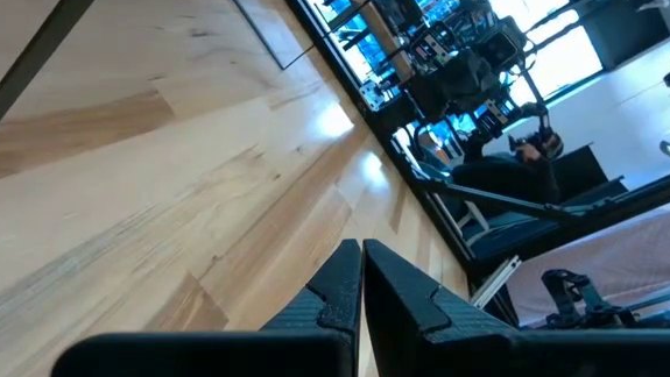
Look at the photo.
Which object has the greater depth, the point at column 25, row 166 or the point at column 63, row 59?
The point at column 63, row 59
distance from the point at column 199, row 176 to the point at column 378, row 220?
12.6 in
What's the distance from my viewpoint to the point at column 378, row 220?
21.9 in
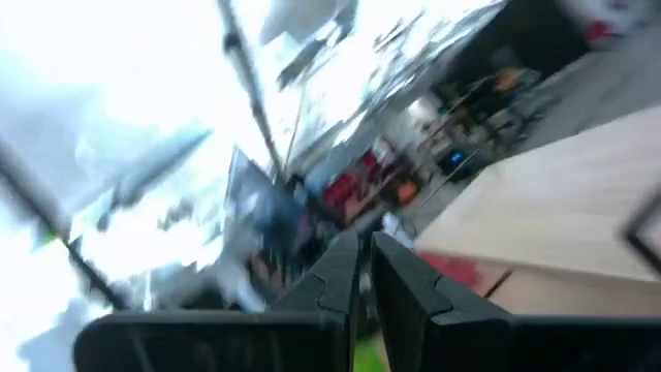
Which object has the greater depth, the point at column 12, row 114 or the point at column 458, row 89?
The point at column 458, row 89
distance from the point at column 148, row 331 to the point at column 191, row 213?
117.2 in
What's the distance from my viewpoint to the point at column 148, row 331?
1.4 in
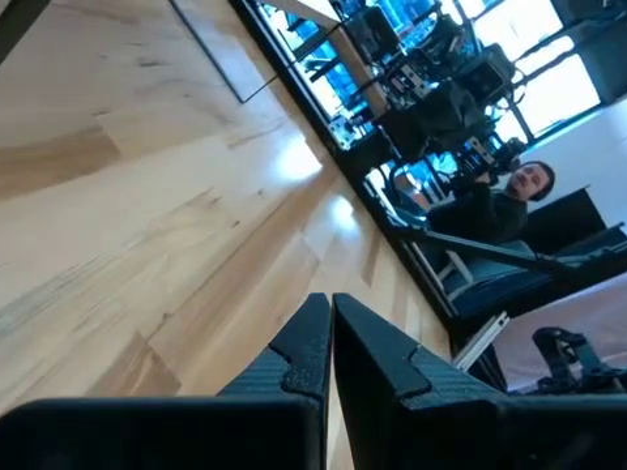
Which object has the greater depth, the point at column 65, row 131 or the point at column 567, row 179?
The point at column 567, row 179
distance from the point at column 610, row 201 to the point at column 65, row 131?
172.0 in
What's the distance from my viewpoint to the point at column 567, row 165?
145.9 in
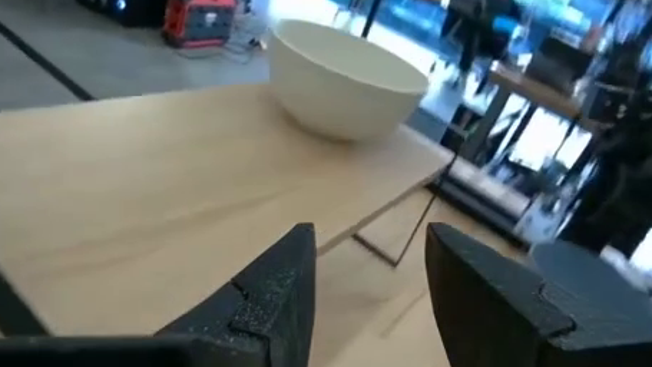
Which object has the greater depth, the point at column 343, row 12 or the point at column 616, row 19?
The point at column 343, row 12
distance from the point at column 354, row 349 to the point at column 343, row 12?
181.5 in
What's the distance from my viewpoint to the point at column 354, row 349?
17.3 in
